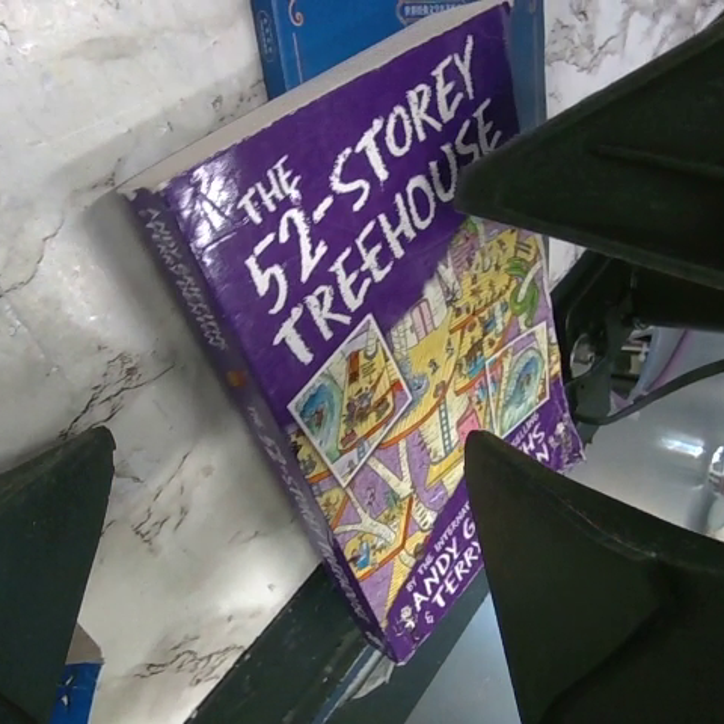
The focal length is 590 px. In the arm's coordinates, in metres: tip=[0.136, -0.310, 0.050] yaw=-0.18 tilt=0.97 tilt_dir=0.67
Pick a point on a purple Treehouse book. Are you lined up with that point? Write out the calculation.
Purple Treehouse book: pixel (374, 323)
Going straight down, the gripper lands at: (200, 413)
Gap right in the image ≈ 0.041 m
Gap up in the image ≈ 0.026 m
Image right, in the arm's axes = (cos(yaw), sin(yaw)) = (cos(-0.18), sin(-0.18)) = (0.984, -0.179)
Image up, in the arm's axes = (-sin(yaw), cos(yaw)) = (0.179, 0.984)
Move = gap right × image right + gap up × image up = 0.041 × (0.984, -0.179) + 0.026 × (0.179, 0.984) = (0.045, 0.018) m
Target = tip + move = (0.136, -0.310) + (0.045, 0.018) = (0.181, -0.292) m
Length of the move = √(0.045² + 0.018²) = 0.048 m
Lined up (within 0.02 m)? 0.048 ≥ 0.02, so no
